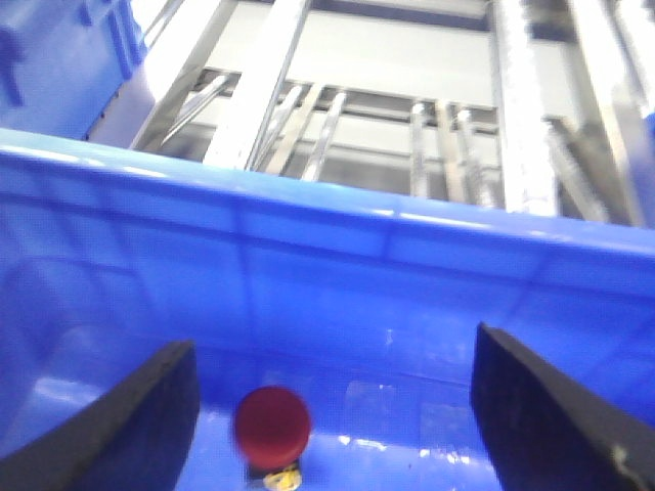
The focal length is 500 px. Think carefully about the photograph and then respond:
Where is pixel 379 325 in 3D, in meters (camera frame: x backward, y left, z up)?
(-0.274, -0.026, -0.050)

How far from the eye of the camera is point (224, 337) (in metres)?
0.312

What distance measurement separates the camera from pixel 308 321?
283mm

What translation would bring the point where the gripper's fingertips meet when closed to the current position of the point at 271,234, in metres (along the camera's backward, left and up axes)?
(-0.113, 0.028, 0.032)

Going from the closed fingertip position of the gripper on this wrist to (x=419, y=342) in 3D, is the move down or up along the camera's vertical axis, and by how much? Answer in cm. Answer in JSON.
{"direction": "down", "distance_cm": 2.8}

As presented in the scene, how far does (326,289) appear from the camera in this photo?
0.841ft

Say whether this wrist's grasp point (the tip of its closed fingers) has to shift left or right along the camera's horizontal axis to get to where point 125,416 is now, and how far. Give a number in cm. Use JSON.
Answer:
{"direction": "left", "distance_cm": 3.4}

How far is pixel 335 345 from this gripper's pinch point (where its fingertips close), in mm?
183

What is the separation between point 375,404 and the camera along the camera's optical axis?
319mm

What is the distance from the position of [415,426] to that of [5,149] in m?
0.266

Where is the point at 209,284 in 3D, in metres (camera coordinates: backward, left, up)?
(-0.270, 0.066, -0.027)

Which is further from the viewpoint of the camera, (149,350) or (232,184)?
(149,350)

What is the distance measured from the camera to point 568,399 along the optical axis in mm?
82

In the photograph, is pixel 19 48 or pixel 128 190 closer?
pixel 128 190

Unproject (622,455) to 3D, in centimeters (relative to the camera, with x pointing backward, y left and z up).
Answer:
(-6.7, -3.9, -2.9)

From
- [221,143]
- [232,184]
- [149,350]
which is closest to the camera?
[232,184]

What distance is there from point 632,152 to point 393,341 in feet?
1.094

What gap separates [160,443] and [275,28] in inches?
24.40

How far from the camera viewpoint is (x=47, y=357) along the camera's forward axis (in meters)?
0.322

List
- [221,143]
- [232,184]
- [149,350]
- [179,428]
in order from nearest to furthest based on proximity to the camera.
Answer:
[179,428] → [232,184] → [149,350] → [221,143]

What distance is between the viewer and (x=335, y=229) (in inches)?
8.68

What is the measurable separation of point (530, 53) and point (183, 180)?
0.553 metres

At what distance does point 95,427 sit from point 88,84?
41.9cm

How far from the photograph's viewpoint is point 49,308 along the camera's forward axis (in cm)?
30.8

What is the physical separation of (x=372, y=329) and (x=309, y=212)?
9.4 centimetres

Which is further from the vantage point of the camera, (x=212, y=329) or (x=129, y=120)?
(x=129, y=120)

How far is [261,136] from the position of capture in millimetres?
469
